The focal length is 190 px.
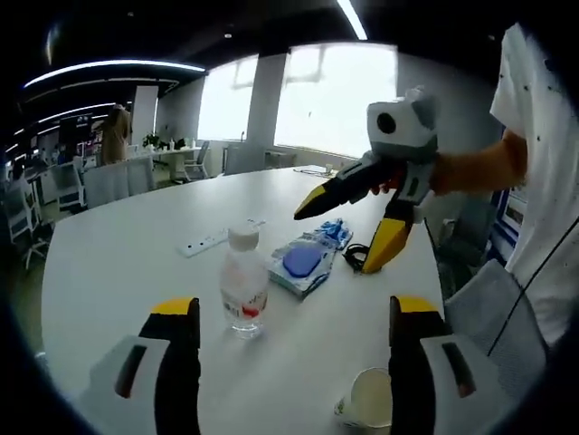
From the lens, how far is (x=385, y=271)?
435 mm

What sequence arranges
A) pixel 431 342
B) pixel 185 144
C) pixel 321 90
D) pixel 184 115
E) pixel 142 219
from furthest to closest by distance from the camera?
pixel 184 115 → pixel 185 144 → pixel 321 90 → pixel 142 219 → pixel 431 342

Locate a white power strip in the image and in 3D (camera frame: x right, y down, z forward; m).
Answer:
(204, 242), at (-0.235, 0.069, 0.450)

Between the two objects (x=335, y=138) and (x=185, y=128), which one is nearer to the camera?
(x=335, y=138)

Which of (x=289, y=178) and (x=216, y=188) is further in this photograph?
(x=289, y=178)

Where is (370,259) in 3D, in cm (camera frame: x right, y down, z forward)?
(5.5, 3.2, 12.7)

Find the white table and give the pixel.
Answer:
[118,272]

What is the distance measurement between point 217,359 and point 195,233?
0.371 metres

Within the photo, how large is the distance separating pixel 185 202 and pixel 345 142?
89.19 inches

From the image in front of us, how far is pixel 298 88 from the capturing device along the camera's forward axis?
8.090 feet

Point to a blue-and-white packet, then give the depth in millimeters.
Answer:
[308,258], 430 millimeters

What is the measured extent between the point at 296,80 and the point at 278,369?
323.6 cm

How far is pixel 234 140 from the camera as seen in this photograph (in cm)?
331.2

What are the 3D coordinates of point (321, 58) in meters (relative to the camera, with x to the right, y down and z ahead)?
(0.408, -2.377, 2.136)

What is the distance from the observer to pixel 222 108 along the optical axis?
331.7cm

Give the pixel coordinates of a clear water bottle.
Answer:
(244,286)

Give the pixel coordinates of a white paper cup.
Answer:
(371, 403)

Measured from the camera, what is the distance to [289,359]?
0.212 meters

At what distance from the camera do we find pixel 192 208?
24.94 inches

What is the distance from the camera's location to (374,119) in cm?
16.8

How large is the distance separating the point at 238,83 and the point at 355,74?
2.269 meters

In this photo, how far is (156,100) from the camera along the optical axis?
393.8cm
